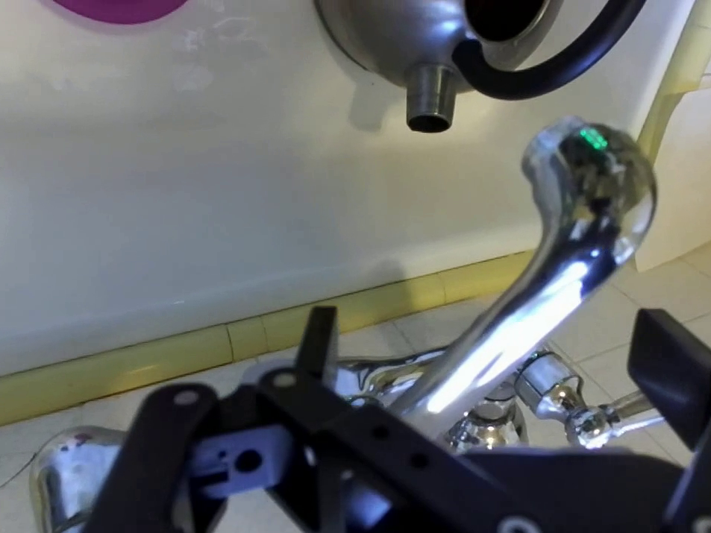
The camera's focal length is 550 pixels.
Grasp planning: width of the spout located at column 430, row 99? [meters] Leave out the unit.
0.035
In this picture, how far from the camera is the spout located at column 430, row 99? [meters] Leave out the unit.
0.391
